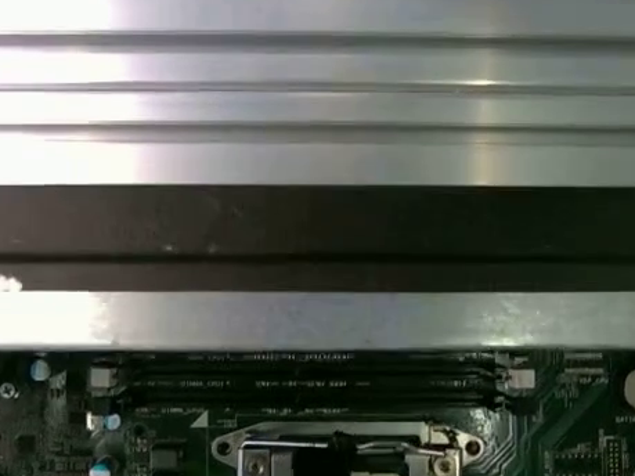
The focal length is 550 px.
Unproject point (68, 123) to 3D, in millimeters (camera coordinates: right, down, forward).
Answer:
(-106, -49, 228)

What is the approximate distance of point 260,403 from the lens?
0.206 metres

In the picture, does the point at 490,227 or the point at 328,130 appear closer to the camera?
the point at 490,227

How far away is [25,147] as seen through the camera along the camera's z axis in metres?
0.230

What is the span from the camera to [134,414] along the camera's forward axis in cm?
20.3

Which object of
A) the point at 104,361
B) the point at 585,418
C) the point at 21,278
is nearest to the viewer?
the point at 21,278

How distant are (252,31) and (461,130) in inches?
3.89

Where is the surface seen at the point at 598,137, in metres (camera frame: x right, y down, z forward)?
(0.121, -0.043, 0.244)

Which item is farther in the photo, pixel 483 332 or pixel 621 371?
pixel 621 371

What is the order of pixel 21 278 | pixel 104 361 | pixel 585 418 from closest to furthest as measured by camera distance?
pixel 21 278 → pixel 104 361 → pixel 585 418

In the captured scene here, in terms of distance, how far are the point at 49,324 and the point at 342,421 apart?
0.536 ft

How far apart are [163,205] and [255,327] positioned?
17 millimetres

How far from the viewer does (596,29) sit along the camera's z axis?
0.782 ft

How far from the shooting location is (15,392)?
0.660 feet

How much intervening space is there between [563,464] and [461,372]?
0.180 ft

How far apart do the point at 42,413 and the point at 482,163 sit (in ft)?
0.675

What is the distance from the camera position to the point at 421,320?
0.203 ft

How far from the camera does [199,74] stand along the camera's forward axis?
0.758ft

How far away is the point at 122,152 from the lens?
233mm

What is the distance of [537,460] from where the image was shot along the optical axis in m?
0.212

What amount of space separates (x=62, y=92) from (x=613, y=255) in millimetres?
227

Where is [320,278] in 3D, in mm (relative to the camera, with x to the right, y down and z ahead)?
(0, 5, 61)

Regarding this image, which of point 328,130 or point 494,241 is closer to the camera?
point 494,241
